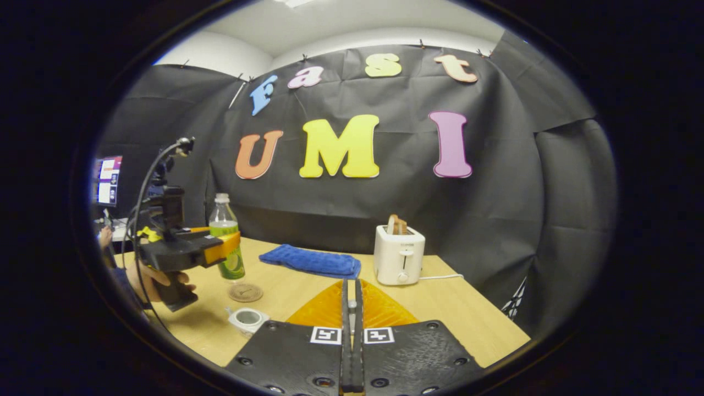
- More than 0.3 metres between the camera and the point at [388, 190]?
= yes
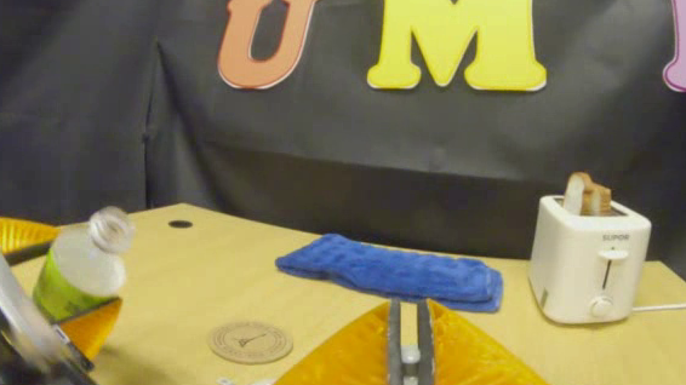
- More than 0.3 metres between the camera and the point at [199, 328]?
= yes
